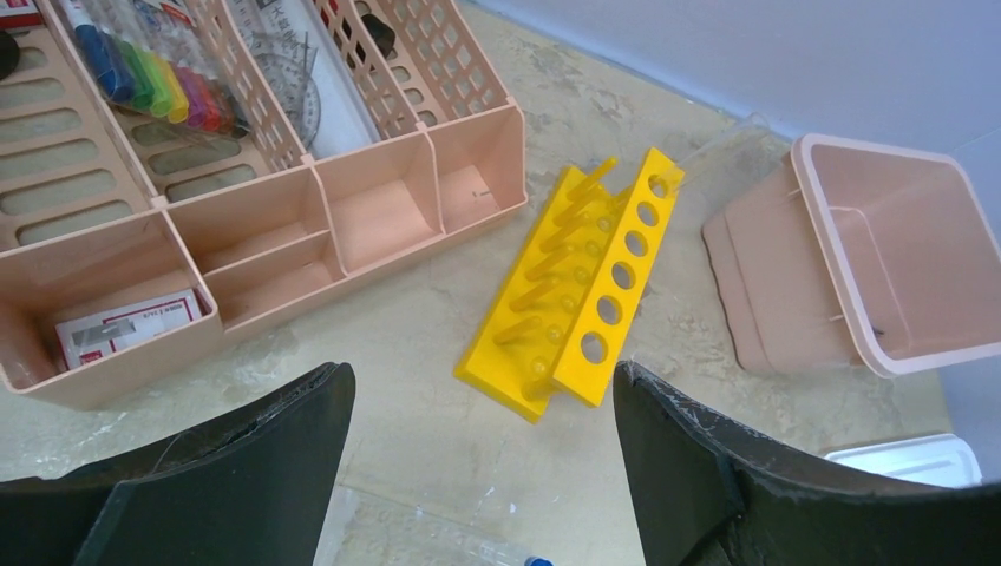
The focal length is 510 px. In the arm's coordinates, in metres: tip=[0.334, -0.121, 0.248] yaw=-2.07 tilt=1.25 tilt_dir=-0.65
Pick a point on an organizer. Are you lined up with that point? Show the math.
Organizer: pixel (269, 226)
Spot straight below the gripper: (351, 442)
Gap right in the picture ≈ -0.075 m
Gap up in the picture ≈ 0.135 m
Picture right, in the arm's axes = (cos(yaw), sin(yaw)) = (cos(-2.07), sin(-2.07)) = (-0.479, -0.878)
Picture up, in the arm's axes = (-sin(yaw), cos(yaw)) = (0.878, -0.479)
Move = gap right · picture right + gap up · picture up = -0.075 · (-0.479, -0.878) + 0.135 · (0.878, -0.479) = (0.154, 0.001) m
Goal = tip + move = (0.334, -0.121) + (0.154, 0.001) = (0.488, -0.120) m
Length of the move = √(0.154² + 0.001²) = 0.154 m
Lined up (within 0.02 m)? 0.154 ≥ 0.02, so no
